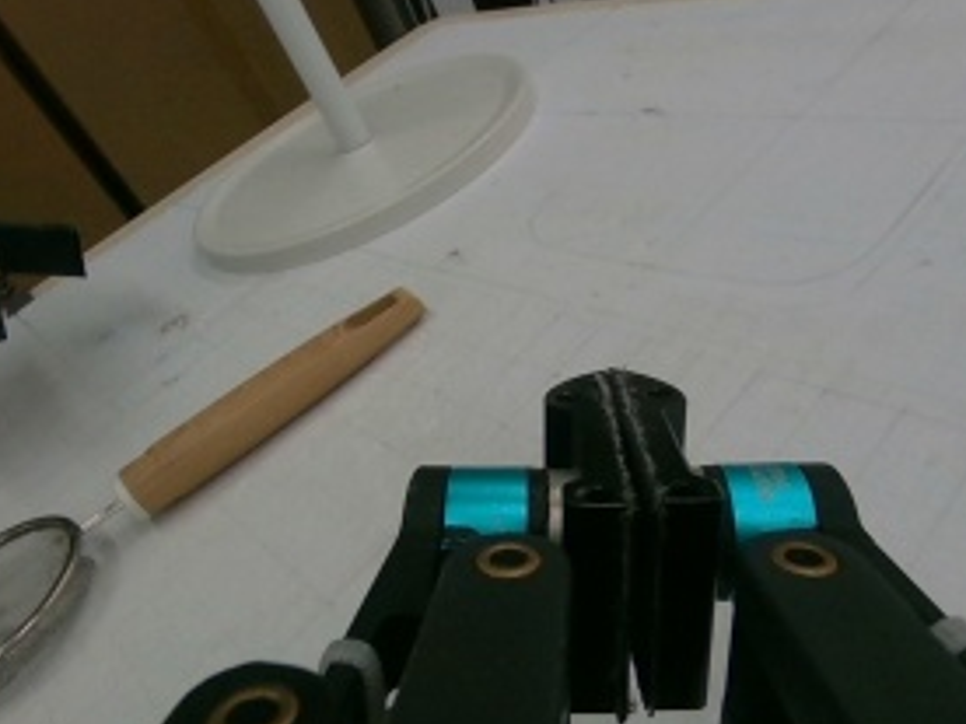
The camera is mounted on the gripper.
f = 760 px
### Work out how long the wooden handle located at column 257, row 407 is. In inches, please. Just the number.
4.6

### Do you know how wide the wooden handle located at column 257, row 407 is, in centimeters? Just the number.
2.0

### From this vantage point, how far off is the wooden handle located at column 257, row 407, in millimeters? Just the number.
265

